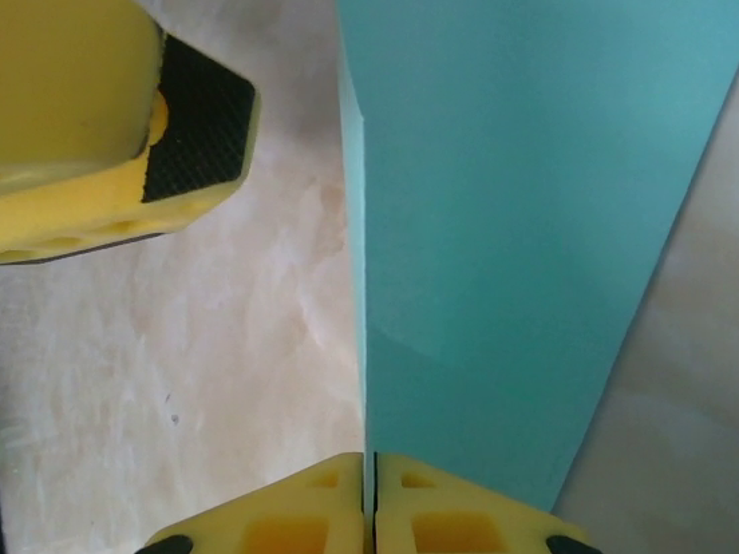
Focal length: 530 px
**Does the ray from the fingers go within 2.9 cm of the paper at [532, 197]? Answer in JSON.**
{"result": false}

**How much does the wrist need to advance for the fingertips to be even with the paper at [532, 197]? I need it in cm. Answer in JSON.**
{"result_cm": 3.1}

